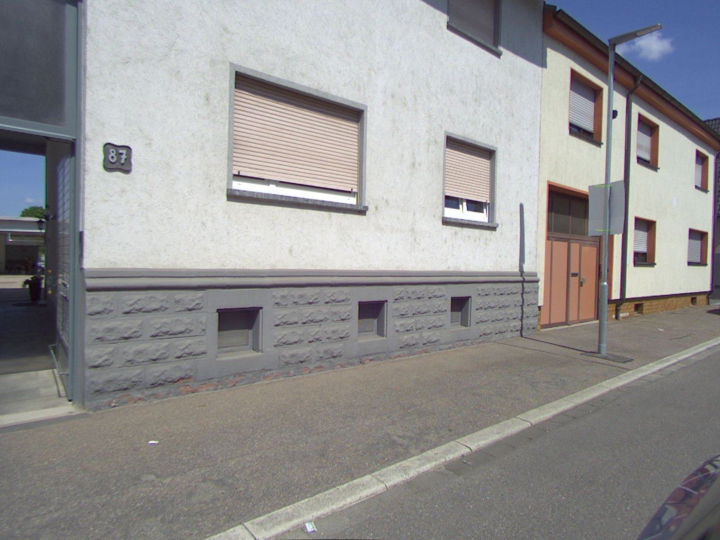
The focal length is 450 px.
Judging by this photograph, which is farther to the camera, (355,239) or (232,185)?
(355,239)

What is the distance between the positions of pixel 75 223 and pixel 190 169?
1220mm

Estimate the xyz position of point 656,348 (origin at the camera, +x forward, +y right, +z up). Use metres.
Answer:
(8.34, 5.29, -1.36)

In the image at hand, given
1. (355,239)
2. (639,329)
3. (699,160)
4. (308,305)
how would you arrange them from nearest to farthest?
(308,305) < (355,239) < (639,329) < (699,160)

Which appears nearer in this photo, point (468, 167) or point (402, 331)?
point (402, 331)

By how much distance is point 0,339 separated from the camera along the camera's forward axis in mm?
6702

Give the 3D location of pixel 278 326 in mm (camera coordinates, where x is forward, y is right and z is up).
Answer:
(5312, -976, -644)

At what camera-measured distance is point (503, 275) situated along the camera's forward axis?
852 cm

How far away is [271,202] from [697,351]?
26.5ft

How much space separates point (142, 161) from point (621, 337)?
30.3 ft

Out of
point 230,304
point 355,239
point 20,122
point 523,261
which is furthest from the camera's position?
point 523,261

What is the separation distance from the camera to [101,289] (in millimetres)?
4028

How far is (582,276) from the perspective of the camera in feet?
38.1

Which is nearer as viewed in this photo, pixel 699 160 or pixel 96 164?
pixel 96 164

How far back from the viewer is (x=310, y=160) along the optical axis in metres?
5.80

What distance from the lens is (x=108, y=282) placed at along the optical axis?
13.3ft

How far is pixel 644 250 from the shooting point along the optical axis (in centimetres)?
1464

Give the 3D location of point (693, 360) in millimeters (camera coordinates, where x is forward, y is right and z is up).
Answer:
(7806, 5540, -1449)

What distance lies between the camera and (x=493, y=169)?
27.9 feet

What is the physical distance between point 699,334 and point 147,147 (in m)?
11.6

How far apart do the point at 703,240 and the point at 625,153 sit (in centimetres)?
890

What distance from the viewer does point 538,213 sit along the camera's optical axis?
9499 millimetres

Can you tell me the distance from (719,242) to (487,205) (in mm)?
20929
